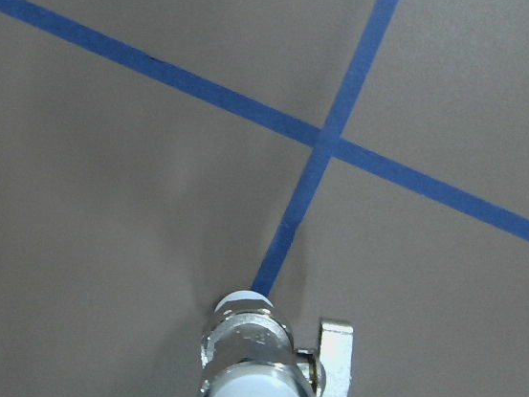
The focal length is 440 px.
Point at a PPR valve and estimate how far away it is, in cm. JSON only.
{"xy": [257, 380], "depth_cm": 14.4}
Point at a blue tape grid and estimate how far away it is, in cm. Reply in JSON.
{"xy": [325, 141], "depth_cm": 22.4}
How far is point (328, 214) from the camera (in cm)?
22.8
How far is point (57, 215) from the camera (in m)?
0.23
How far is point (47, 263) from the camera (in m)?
0.23
